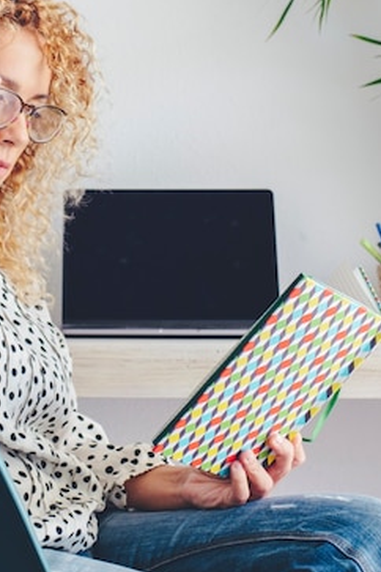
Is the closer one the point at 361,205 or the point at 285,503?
the point at 285,503

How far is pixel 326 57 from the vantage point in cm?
191

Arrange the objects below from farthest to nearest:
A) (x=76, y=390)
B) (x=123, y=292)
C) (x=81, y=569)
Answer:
(x=123, y=292), (x=76, y=390), (x=81, y=569)

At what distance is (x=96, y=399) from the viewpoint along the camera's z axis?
193 cm

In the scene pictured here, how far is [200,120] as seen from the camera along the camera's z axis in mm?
1923

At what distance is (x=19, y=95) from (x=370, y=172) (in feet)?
2.87

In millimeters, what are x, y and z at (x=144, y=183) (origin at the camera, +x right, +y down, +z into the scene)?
(-78, -171, 1911)

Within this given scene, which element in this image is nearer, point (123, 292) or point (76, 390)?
point (76, 390)

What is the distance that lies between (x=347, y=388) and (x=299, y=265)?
0.46m

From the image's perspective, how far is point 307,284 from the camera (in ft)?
3.01

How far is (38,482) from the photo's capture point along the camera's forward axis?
1112mm

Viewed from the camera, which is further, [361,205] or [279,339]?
[361,205]

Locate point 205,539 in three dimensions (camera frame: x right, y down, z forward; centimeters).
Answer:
(1, 23, 104)

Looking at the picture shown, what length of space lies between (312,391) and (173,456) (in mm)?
141

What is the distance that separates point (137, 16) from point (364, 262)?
563mm

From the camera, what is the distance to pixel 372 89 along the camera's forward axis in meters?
1.91

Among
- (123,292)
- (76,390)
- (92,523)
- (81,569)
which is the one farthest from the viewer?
(123,292)

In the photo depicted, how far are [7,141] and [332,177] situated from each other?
857 mm

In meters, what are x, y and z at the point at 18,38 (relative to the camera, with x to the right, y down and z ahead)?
(-0.19, -0.27, 1.23)

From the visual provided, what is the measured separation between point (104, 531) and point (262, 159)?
0.92 m

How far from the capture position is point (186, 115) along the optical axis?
192 cm

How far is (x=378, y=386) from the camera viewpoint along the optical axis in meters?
1.49

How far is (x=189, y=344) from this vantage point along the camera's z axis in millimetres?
1508
